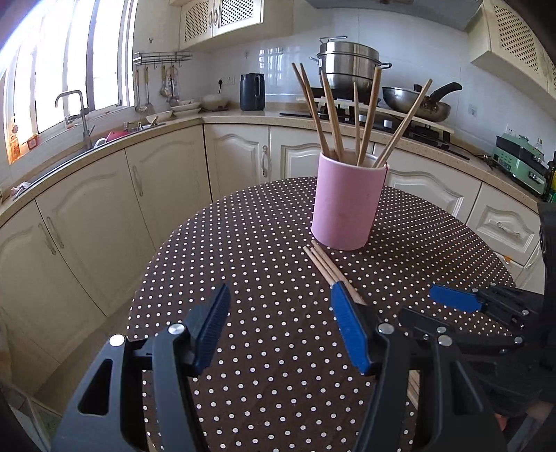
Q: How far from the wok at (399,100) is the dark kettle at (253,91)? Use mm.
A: About 752 mm.
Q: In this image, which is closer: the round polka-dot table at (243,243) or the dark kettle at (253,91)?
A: The round polka-dot table is the nearer one.
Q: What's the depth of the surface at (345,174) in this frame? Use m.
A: Around 0.206 m.
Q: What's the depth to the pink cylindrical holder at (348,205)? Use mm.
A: Looks like 224 mm.
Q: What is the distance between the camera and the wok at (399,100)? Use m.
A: Roughly 0.613 m.
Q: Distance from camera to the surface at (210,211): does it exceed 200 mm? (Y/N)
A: Y.
